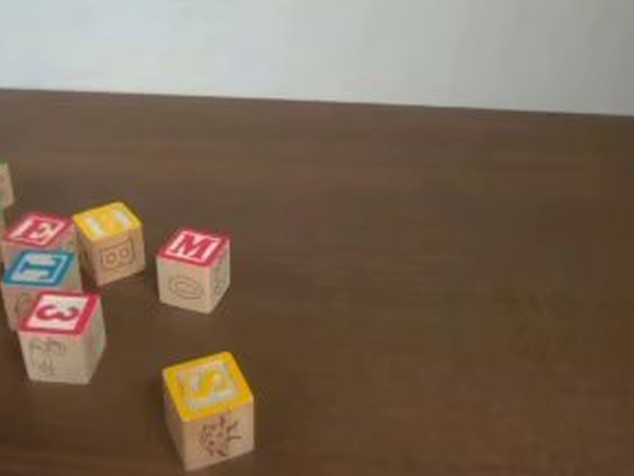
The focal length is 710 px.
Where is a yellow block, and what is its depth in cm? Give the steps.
Position in the image: (208, 389)
Edge pixels: (172, 397), (241, 374)
Apparent size = sqrt((241 - 172)^2 + (397 - 374)^2) = 73 px
True size: about 3.0 cm
Depth = focal length * true size / apparent size = 710 * 3.0 / 73 = 29.2 cm
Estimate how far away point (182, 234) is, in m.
0.387
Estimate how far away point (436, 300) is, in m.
0.392
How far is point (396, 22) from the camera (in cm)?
59.4
